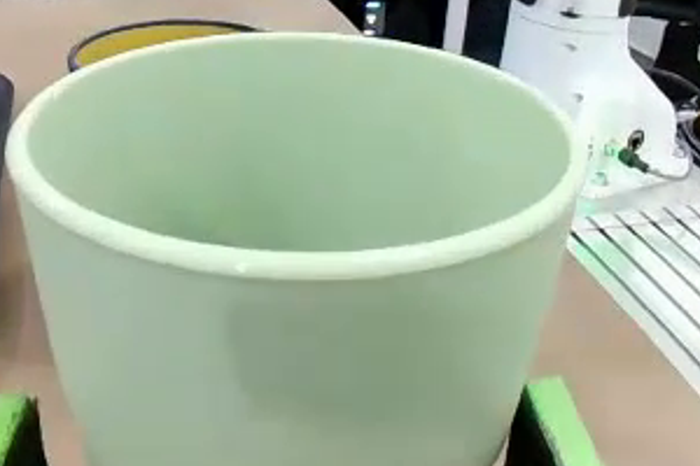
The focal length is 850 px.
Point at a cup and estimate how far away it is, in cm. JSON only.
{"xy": [290, 301], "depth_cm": 8.3}
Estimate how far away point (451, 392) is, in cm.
9.5
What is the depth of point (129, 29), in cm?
69.8
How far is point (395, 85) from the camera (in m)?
0.13
